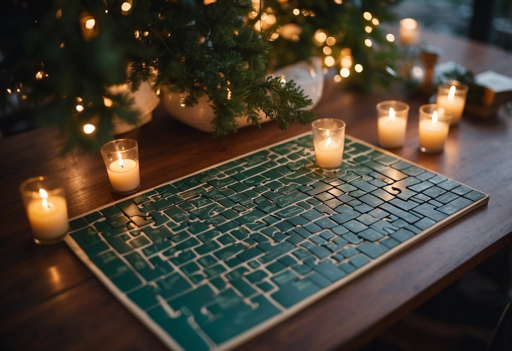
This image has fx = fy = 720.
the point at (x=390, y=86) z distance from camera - 104.2cm
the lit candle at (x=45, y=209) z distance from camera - 72.0cm
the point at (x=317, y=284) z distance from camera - 67.1cm
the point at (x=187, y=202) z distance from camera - 78.2cm
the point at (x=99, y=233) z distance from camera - 74.0cm
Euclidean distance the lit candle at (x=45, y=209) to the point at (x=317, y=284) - 27.8cm
